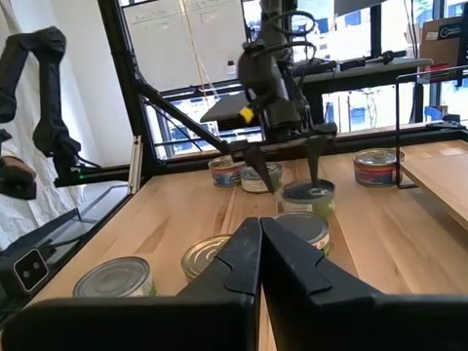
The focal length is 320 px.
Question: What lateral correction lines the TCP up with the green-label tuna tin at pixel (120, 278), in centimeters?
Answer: 13 cm left.

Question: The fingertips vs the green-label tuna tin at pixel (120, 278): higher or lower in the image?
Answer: Higher.

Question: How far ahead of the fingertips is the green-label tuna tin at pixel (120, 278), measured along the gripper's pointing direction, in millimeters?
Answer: Approximately 189 mm.

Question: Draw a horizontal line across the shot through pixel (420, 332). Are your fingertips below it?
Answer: No.

